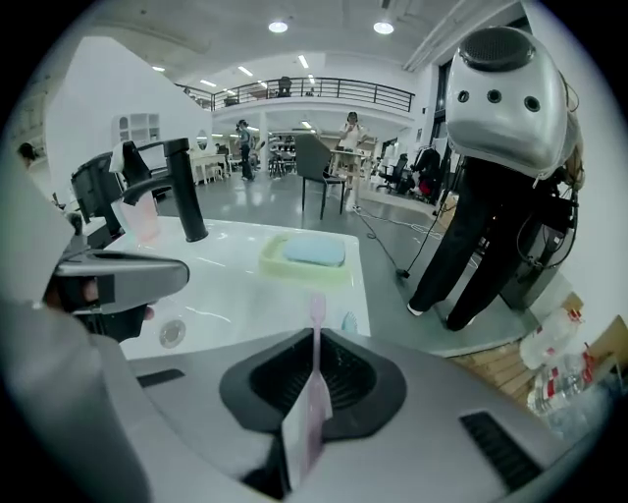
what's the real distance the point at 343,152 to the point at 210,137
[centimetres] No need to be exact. 428
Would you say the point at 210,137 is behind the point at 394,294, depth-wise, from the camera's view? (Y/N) Y
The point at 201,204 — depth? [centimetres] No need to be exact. 186
